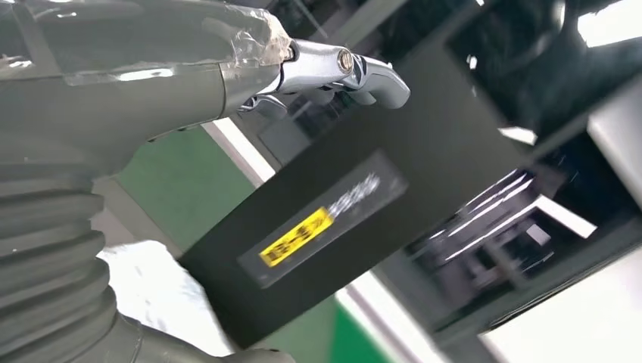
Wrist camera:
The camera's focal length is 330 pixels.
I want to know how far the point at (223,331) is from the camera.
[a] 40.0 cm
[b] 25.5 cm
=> a
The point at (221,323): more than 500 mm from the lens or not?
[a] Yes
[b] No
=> b
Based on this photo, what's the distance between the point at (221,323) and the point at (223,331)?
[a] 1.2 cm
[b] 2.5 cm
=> a
